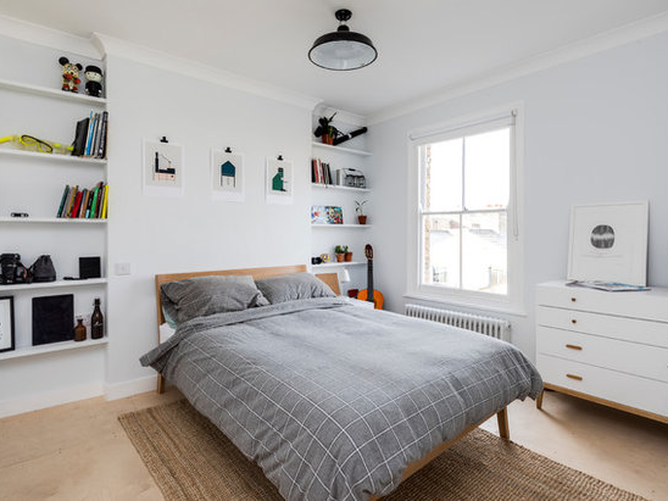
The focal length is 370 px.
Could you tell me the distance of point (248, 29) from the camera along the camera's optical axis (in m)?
2.65

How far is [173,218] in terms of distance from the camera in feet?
10.4

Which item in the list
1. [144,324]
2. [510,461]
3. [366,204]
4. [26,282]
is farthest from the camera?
[366,204]

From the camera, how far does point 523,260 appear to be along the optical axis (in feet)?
10.9

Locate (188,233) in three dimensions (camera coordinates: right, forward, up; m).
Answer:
(-1.27, 3.25, 0.15)

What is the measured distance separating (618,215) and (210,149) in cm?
332

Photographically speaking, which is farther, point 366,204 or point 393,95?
point 366,204

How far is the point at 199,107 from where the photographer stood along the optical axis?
3298mm

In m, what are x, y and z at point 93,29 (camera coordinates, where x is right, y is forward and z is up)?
(-1.71, 2.64, 1.57)

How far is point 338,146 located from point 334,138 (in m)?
0.11

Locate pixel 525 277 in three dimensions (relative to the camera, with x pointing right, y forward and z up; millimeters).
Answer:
(1687, 3311, -236)

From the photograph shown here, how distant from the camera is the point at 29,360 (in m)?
2.71

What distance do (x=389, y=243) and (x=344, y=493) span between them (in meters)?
3.41

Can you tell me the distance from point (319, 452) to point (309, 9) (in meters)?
2.50

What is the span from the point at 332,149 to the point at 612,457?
364 cm

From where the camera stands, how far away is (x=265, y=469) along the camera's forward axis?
5.05 ft

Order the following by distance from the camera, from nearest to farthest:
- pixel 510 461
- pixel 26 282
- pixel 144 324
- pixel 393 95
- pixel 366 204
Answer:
pixel 510 461 → pixel 26 282 → pixel 144 324 → pixel 393 95 → pixel 366 204

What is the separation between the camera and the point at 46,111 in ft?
8.96

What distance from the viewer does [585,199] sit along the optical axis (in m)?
2.95

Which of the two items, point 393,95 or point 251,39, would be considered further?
point 393,95

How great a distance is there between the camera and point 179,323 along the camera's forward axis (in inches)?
108

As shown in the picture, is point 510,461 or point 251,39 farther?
point 251,39

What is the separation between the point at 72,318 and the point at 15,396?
631mm
